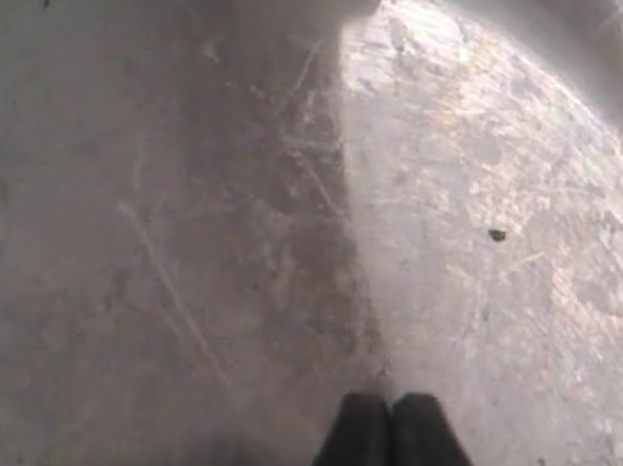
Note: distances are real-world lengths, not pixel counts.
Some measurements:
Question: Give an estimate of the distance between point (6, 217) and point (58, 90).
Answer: A straight line from point (6, 217) to point (58, 90) would be 2.2 cm long.

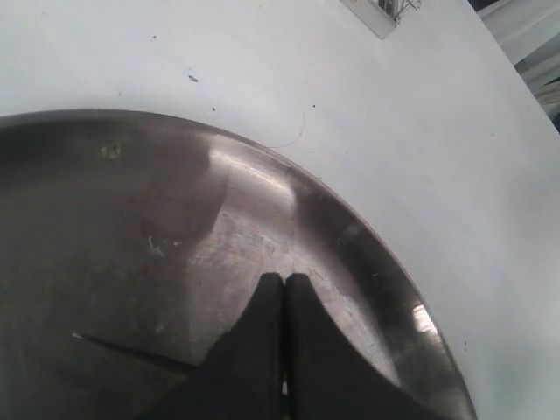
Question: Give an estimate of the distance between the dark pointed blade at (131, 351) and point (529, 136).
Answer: A straight line from the dark pointed blade at (131, 351) to point (529, 136) would be 48.9 cm long.

